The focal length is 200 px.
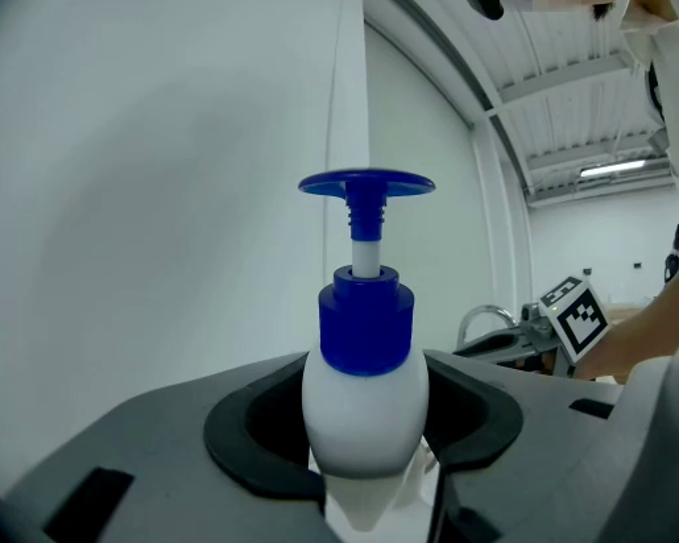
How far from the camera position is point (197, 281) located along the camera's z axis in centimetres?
19.8

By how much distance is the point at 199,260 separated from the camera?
0.20 metres

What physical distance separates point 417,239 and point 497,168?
1.42 m

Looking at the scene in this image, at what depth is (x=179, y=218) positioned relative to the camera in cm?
18.6

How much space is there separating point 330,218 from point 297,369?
0.25 m

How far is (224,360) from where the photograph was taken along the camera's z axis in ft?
0.69

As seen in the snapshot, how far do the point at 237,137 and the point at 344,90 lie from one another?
0.26m

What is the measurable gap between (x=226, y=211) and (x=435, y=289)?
79.2 centimetres

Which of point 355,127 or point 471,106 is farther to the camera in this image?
point 471,106

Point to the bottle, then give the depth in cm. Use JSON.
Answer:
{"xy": [365, 392], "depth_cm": 6.7}

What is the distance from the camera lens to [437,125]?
94.2cm

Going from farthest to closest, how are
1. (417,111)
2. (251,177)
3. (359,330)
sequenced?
1. (417,111)
2. (251,177)
3. (359,330)

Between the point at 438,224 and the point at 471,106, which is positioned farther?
the point at 471,106

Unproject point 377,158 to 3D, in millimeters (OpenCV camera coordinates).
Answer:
(127, -386, 609)

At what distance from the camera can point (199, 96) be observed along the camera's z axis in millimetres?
180

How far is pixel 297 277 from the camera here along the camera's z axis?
0.27 metres

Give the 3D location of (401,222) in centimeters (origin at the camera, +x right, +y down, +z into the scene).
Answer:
(21.7, -17.3, 66.2)

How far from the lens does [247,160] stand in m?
0.23
